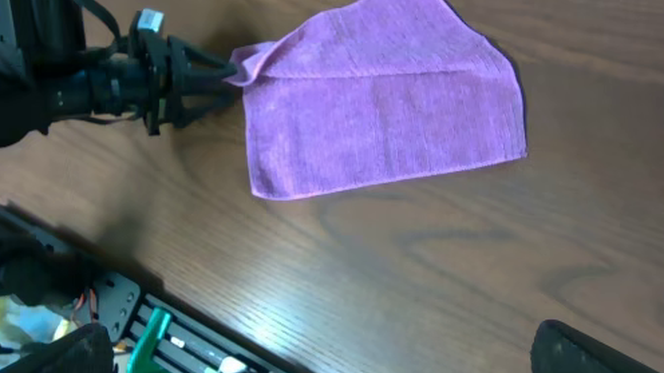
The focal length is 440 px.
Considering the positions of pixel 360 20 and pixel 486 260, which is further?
pixel 360 20

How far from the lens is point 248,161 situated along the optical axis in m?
0.51

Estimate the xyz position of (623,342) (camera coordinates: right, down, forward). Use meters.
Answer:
(0.244, 0.132, 0.367)

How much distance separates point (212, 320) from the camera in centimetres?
47.4

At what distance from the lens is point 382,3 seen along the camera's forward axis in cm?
52.0

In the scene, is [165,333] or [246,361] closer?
[246,361]

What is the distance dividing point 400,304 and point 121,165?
1.327ft

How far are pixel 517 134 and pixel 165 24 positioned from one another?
1.611 ft

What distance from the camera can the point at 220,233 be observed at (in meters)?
0.50

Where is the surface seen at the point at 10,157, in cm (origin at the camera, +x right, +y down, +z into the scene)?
(-48.8, -4.5, 63.6)

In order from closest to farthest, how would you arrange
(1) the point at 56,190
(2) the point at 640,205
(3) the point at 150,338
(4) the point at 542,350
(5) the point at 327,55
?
(4) the point at 542,350
(2) the point at 640,205
(3) the point at 150,338
(5) the point at 327,55
(1) the point at 56,190

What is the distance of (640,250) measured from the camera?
0.38 metres

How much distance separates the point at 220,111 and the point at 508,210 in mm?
355

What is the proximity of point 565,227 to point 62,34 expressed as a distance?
19.02 inches

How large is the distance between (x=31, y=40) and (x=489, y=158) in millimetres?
429

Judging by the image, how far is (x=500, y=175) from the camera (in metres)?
0.43

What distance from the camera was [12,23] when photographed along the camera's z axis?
1.126 ft

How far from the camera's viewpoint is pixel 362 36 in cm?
51.1

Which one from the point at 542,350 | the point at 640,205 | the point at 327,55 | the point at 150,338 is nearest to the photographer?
the point at 542,350

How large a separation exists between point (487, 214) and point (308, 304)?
201 mm

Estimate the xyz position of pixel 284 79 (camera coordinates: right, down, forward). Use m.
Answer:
(-0.058, -0.130, 0.528)

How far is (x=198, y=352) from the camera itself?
450 mm

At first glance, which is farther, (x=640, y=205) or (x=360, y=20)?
(x=360, y=20)
